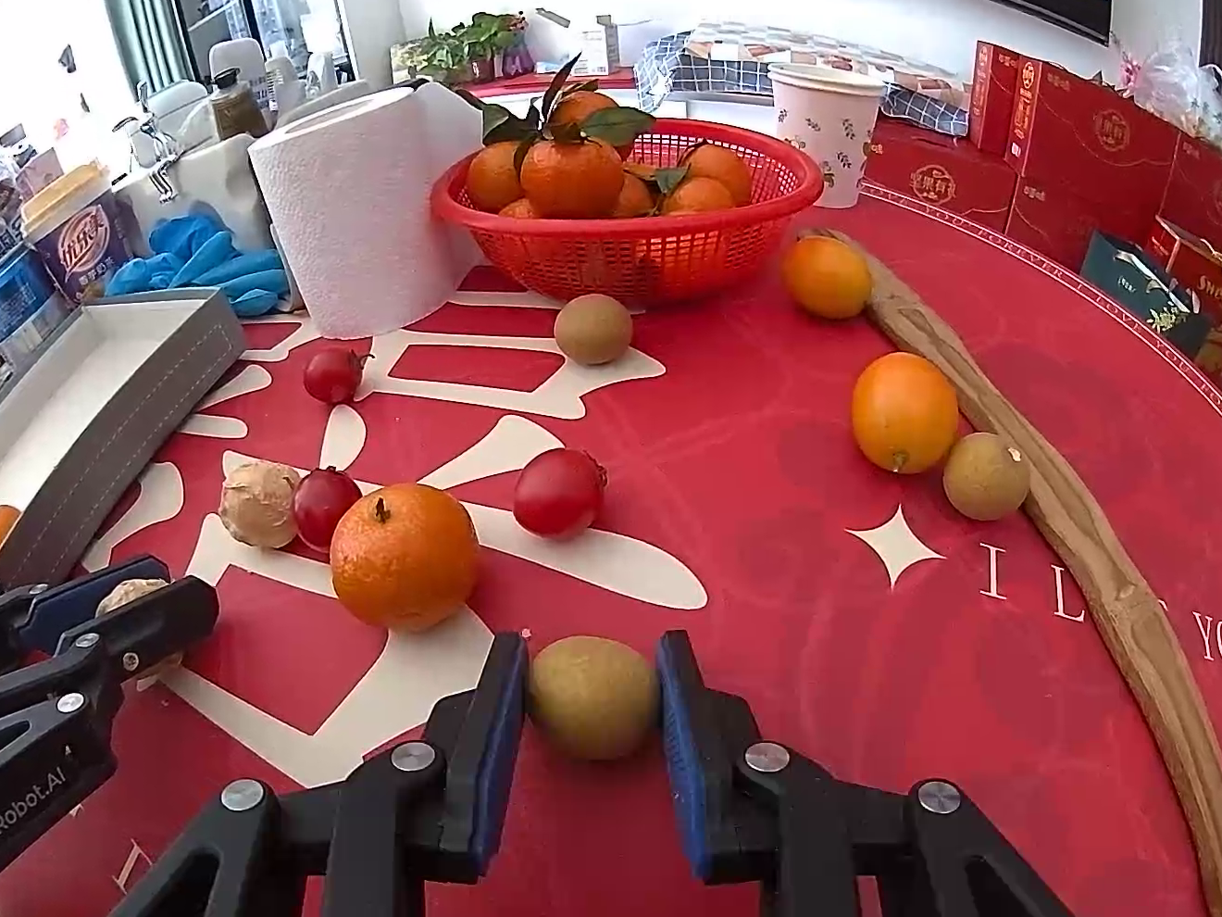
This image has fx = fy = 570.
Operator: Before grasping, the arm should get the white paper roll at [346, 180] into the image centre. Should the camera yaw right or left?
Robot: left
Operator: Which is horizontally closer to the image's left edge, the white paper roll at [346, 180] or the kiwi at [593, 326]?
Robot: the white paper roll
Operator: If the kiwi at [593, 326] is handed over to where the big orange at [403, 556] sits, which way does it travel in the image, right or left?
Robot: left
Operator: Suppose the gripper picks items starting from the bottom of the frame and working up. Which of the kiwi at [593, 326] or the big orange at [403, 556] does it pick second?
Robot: the kiwi
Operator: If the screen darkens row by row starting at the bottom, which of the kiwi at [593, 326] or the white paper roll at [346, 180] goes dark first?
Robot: the kiwi
